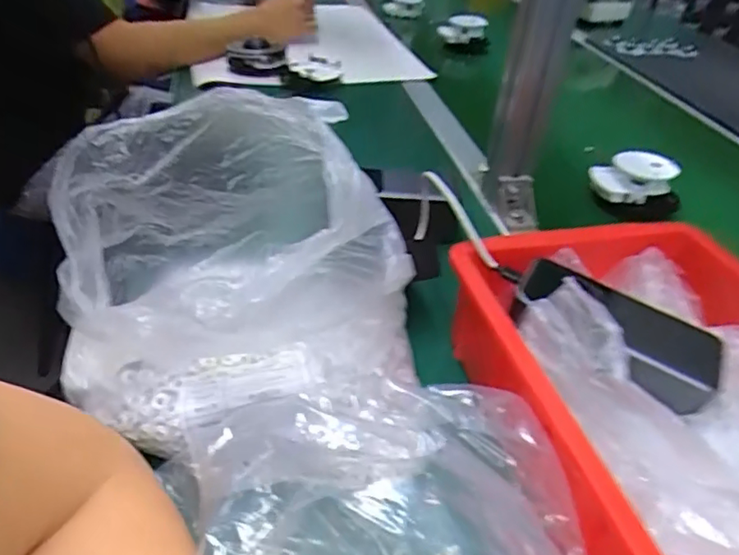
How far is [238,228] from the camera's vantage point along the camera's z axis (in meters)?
0.413

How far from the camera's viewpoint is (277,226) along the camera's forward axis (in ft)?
1.364

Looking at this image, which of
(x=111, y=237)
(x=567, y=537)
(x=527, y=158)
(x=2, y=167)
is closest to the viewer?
(x=567, y=537)

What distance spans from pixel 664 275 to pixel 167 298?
1.151 feet

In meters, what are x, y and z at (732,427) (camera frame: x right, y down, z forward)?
(0.208, 0.086, 0.334)

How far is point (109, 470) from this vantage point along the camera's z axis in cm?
26.6

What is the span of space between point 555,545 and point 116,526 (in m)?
0.203

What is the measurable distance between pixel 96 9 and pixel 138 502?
0.648 meters

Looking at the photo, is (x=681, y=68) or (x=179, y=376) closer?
(x=179, y=376)

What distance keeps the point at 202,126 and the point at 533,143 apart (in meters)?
0.375

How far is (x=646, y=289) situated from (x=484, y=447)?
0.732 feet

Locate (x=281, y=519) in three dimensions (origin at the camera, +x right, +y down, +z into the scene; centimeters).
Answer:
(-4.9, 13.3, 32.1)

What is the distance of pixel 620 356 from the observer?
0.914 feet

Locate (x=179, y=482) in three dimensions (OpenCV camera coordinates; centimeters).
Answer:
(-10.6, 11.4, 32.5)

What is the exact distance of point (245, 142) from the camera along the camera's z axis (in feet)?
1.155

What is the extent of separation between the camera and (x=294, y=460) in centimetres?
33.8

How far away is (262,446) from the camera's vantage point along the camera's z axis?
33.3 centimetres

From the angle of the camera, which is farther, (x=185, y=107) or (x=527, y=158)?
(x=527, y=158)

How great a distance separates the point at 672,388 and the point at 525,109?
0.337 meters

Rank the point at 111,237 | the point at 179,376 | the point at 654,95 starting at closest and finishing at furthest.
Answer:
the point at 179,376, the point at 111,237, the point at 654,95

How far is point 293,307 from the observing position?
1.021ft

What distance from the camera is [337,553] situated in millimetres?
320
